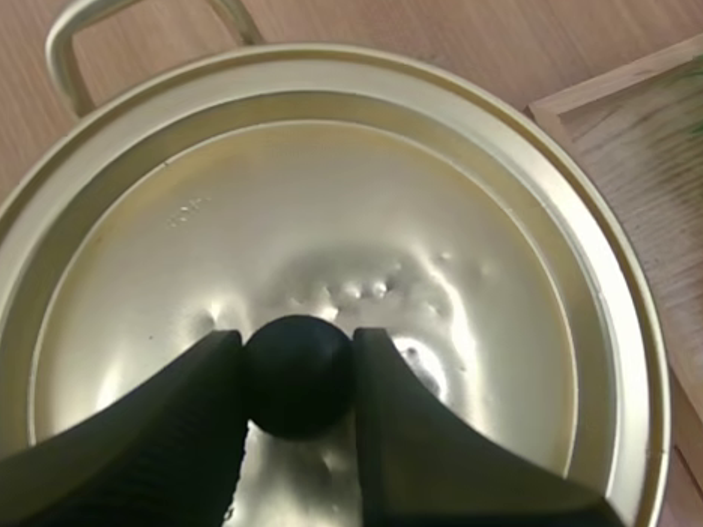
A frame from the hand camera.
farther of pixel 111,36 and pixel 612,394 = pixel 111,36
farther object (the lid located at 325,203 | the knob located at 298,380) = lid
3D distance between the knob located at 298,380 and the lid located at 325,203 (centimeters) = 4.9
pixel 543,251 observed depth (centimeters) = 14.8
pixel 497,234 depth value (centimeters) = 14.8
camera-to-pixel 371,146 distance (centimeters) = 15.4
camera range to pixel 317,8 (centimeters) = 24.3
